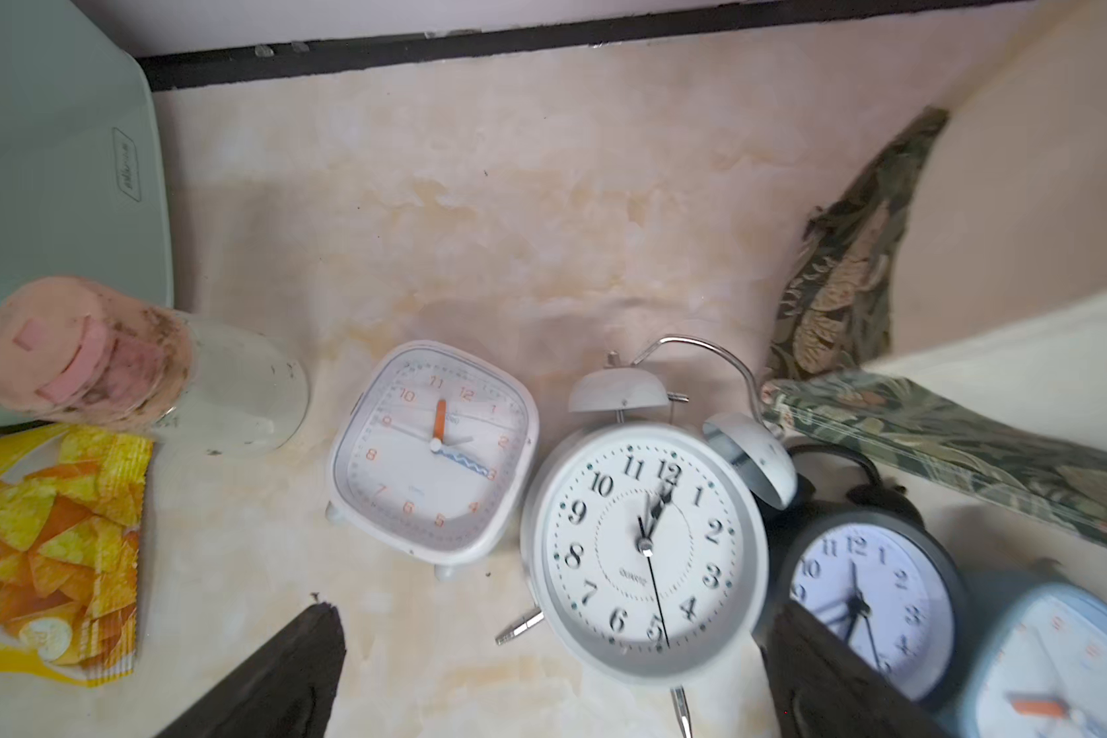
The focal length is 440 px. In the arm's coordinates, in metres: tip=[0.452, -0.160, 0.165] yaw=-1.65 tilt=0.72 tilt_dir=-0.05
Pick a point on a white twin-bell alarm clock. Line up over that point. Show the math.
White twin-bell alarm clock: at (643, 549)
Spot straight below the gripper: (553, 563)
Offset right in the picture ≈ 0.039 m
Offset up in the picture ≈ 0.005 m
Picture right, in the arm's axes = (cos(yaw), sin(yaw)) = (cos(-1.65), sin(-1.65)) = (-0.079, -0.997)
Picture up, in the arm's axes = (-sin(yaw), cos(yaw)) = (0.997, -0.079)
Move = offset right × picture right + offset up × picture up = 0.039 × (-0.079, -0.997) + 0.005 × (0.997, -0.079) = (0.002, -0.039) m
Goal = tip + move = (0.452, -0.160) + (0.002, -0.039) = (0.454, -0.199) m
Distance to move = √(0.002² + (-0.039)²) = 0.039 m
Lined up already (within 0.02 m)? 0.039 ≥ 0.02, so no
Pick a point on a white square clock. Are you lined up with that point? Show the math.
White square clock: at (432, 453)
Spot straight below the gripper: (553, 563)
Offset right in the picture ≈ -0.058 m
Offset up in the picture ≈ 0.046 m
Picture right, in the arm's axes = (cos(yaw), sin(yaw)) = (cos(-1.65), sin(-1.65)) = (-0.079, -0.997)
Picture up, in the arm's axes = (-sin(yaw), cos(yaw)) = (0.997, -0.079)
Move = offset right × picture right + offset up × picture up = -0.058 × (-0.079, -0.997) + 0.046 × (0.997, -0.079) = (0.050, 0.054) m
Goal = tip + move = (0.452, -0.160) + (0.050, 0.054) = (0.502, -0.106) m
Distance to move = √(0.050² + 0.054²) = 0.074 m
Lined up (within 0.02 m)? 0.074 ≥ 0.02, so no
